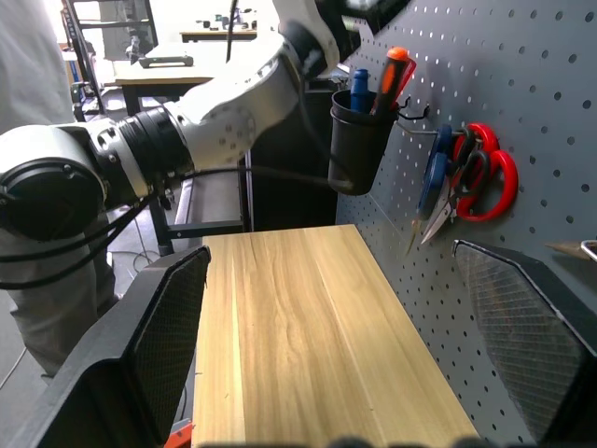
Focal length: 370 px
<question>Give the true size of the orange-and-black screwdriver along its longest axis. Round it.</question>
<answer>Around 7 cm.</answer>
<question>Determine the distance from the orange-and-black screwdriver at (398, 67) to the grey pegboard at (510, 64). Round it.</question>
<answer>Around 11 cm.</answer>
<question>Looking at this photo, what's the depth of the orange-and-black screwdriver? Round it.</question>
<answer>Around 37 cm.</answer>
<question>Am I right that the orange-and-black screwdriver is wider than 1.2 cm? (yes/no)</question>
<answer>Yes.</answer>
